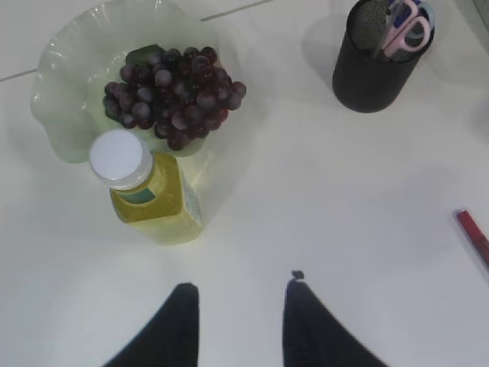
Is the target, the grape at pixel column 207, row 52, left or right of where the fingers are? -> Confirmed: left.
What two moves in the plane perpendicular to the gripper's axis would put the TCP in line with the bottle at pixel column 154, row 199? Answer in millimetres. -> You'd move 68 millimetres left and 51 millimetres down.
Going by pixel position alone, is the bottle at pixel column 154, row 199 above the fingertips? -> Yes.
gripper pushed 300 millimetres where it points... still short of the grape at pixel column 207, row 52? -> Yes.
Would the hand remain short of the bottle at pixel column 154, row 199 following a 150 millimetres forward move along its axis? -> Yes.
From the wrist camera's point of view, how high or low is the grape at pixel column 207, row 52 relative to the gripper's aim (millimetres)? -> 54 millimetres up.
